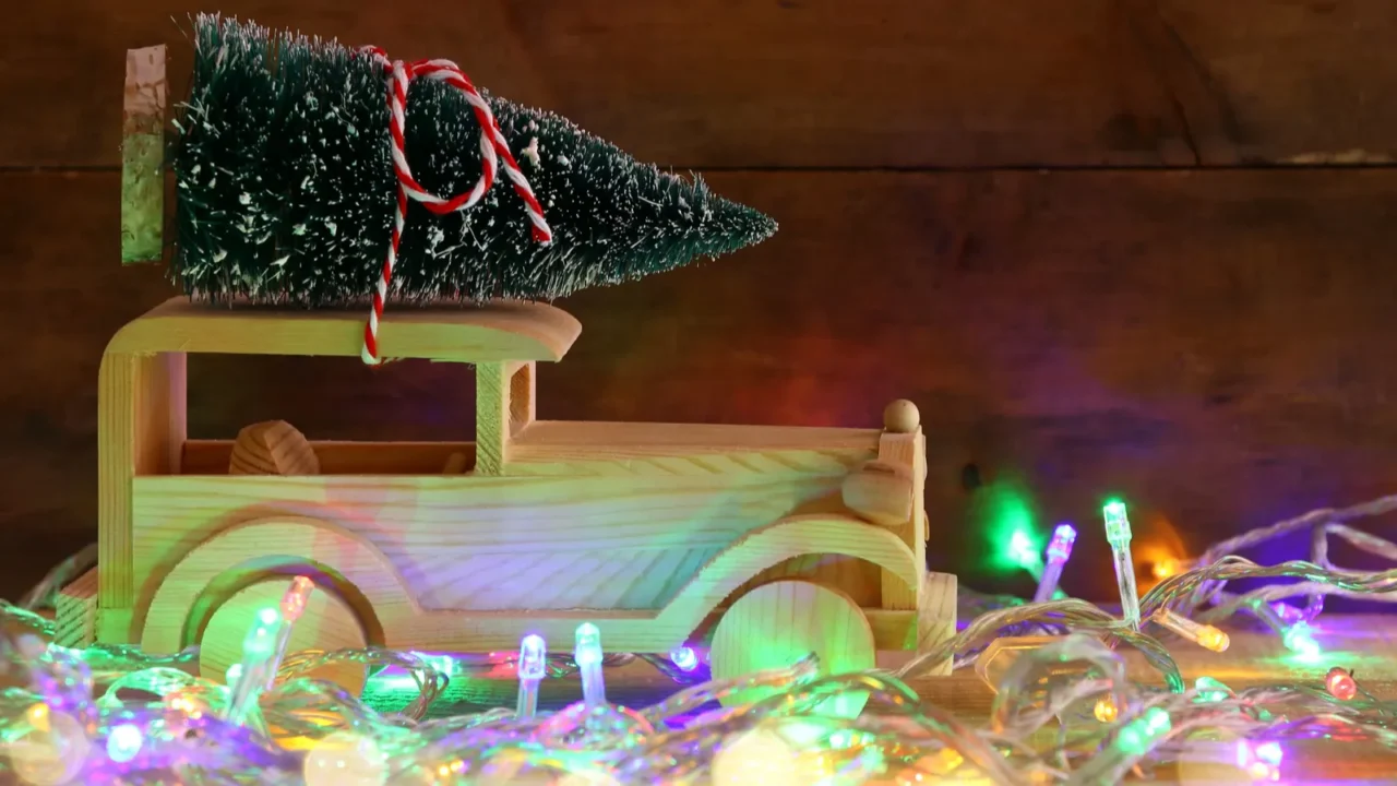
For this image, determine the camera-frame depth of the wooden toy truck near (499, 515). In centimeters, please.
39.7 cm.

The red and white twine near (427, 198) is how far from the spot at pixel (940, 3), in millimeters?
157 mm.

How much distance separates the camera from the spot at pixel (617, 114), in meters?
0.479 m.

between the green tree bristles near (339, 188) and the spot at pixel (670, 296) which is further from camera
The spot at pixel (670, 296).

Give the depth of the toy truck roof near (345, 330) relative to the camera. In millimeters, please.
386 mm.

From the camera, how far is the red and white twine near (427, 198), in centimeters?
37.9 cm.

